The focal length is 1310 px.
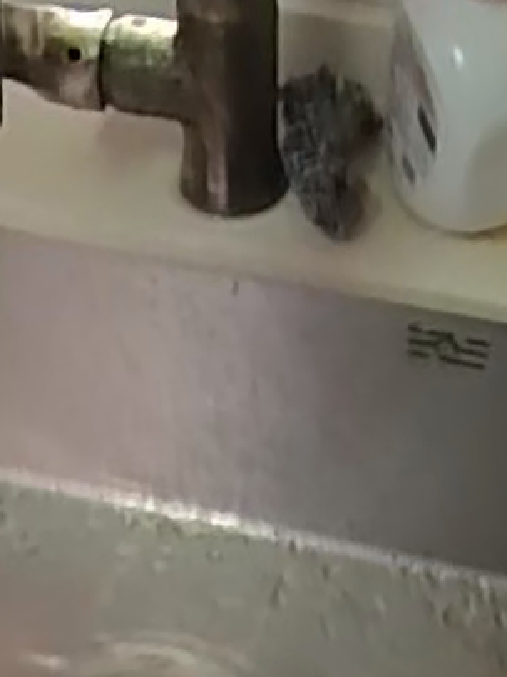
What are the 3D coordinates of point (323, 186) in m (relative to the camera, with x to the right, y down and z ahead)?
(0.031, -0.067, 0.584)

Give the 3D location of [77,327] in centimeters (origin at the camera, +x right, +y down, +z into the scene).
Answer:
(-8.9, -0.5, 67.9)

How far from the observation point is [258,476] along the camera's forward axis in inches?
27.75

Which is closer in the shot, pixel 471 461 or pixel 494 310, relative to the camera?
pixel 494 310

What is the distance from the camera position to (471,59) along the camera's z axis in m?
0.549

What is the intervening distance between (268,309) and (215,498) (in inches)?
6.05

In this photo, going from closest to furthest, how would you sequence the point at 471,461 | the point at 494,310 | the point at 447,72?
1. the point at 447,72
2. the point at 494,310
3. the point at 471,461

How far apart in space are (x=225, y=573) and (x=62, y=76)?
0.295 metres

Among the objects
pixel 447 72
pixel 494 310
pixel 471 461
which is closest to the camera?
pixel 447 72

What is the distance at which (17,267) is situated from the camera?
65.6 cm

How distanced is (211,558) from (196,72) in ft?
0.958

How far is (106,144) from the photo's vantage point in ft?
2.115

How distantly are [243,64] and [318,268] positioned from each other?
0.104 metres

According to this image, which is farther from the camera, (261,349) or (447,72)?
(261,349)

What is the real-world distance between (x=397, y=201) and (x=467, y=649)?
24.8 cm

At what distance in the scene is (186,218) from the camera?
24.49 inches

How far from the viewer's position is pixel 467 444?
2.237 feet

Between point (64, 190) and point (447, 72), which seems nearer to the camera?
point (447, 72)

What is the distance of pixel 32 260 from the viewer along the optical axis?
652 mm

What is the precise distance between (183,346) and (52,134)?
0.397 ft

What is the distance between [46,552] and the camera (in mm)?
744

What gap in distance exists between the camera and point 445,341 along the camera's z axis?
2.031 ft

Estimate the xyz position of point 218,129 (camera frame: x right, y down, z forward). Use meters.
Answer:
(-0.015, -0.091, 0.584)
